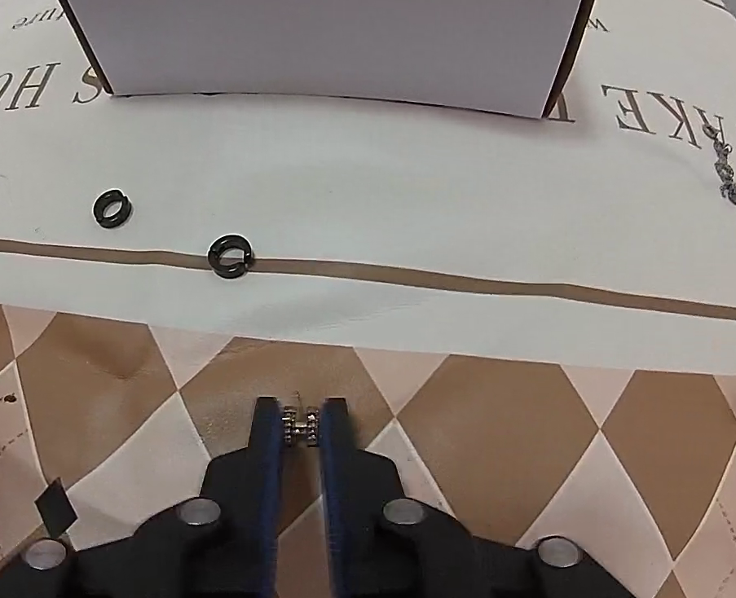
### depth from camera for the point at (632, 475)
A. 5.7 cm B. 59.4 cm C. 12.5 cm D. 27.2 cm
C. 12.5 cm

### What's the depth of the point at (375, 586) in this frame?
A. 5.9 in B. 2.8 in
B. 2.8 in

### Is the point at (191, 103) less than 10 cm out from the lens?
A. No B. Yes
A. No

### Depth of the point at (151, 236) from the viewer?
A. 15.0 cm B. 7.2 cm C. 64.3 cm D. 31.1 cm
A. 15.0 cm

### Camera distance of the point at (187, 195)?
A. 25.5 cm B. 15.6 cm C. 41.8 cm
B. 15.6 cm

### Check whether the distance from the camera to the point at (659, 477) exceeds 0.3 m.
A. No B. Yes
A. No

